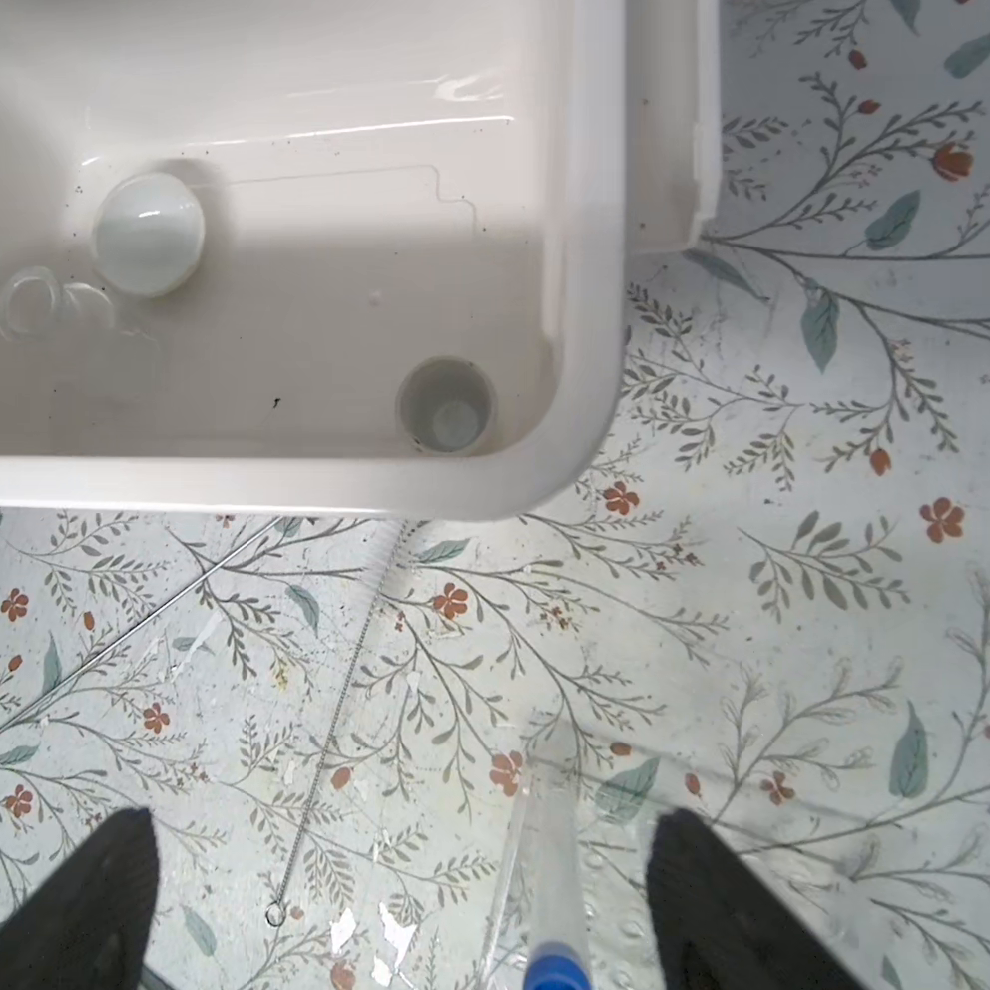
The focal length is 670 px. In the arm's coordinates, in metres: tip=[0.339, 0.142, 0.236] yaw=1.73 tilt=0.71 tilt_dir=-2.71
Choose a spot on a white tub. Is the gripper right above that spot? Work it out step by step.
White tub: at (349, 50)
Spot straight below the gripper: (505, 687)
Error right in the picture ≈ -0.059 m
Error up in the picture ≈ 0.276 m
Picture right, in the arm's axes = (cos(yaw), sin(yaw)) = (cos(1.73), sin(1.73)) = (-0.159, 0.987)
Picture up, in the arm's axes = (-sin(yaw), cos(yaw)) = (-0.987, -0.159)
Move = error right · picture right + error up · picture up = -0.059 · (-0.159, 0.987) + 0.276 · (-0.987, -0.159) = (-0.263, -0.102) m
Target = tip + move = (0.339, 0.142) + (-0.263, -0.102) = (0.076, 0.040) m
Length of the move = √((-0.263)² + (-0.102)²) = 0.282 m
Lined up (within 0.02 m)? 0.282 ≥ 0.02, so no
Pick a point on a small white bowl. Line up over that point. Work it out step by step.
Small white bowl: at (150, 234)
Spot straight below the gripper: (505, 687)
Error right in the picture ≈ -0.185 m
Error up in the picture ≈ 0.223 m
Picture right, in the arm's axes = (cos(yaw), sin(yaw)) = (cos(1.73), sin(1.73)) = (-0.159, 0.987)
Picture up, in the arm's axes = (-sin(yaw), cos(yaw)) = (-0.987, -0.159)
Move = error right · picture right + error up · picture up = -0.185 · (-0.159, 0.987) + 0.223 · (-0.987, -0.159) = (-0.191, -0.218) m
Target = tip + move = (0.339, 0.142) + (-0.191, -0.218) = (0.148, -0.076) m
Length of the move = √((-0.191)² + (-0.218)²) = 0.290 m
Already lined up (within 0.02 m)? 0.290 ≥ 0.02, so no
